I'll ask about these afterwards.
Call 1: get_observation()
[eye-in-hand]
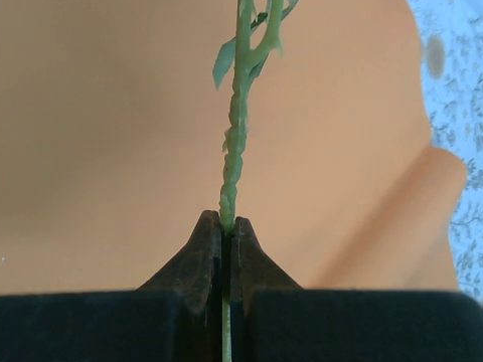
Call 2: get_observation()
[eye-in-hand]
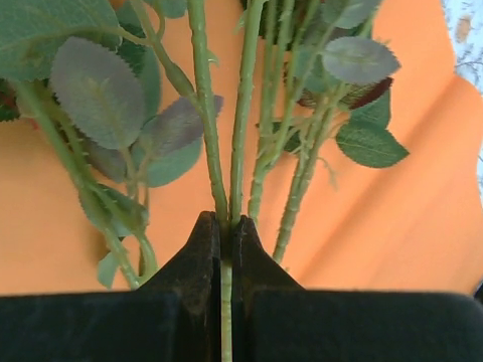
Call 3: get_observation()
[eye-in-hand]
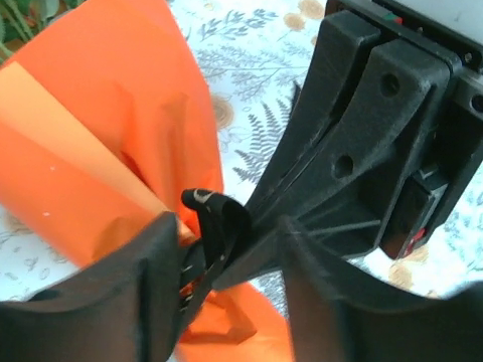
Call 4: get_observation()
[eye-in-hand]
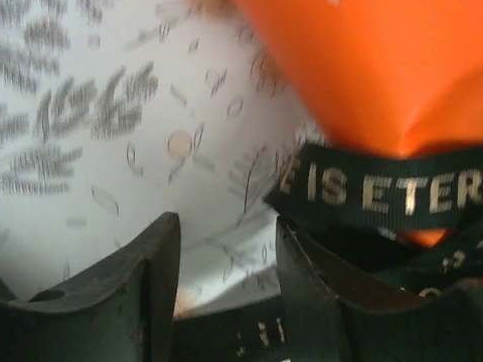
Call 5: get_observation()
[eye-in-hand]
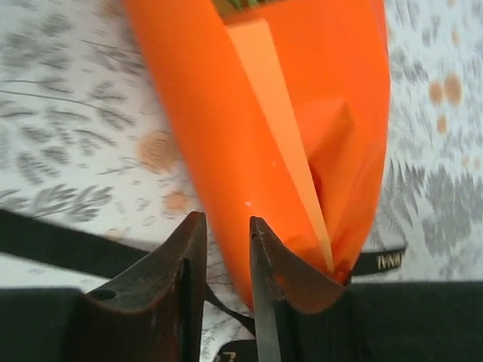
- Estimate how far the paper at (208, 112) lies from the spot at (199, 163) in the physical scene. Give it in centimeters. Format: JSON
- {"answer_cm": 3.5}
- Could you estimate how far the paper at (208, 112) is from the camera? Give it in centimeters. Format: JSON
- {"answer_cm": 22.2}
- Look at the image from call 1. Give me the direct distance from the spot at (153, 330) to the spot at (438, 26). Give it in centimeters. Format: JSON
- {"answer_cm": 40.7}
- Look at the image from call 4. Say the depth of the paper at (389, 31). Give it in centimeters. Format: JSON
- {"answer_cm": 9.6}
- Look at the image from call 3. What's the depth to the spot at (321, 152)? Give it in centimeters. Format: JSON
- {"answer_cm": 15.1}
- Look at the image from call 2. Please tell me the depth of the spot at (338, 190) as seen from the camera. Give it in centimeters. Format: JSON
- {"answer_cm": 25.5}
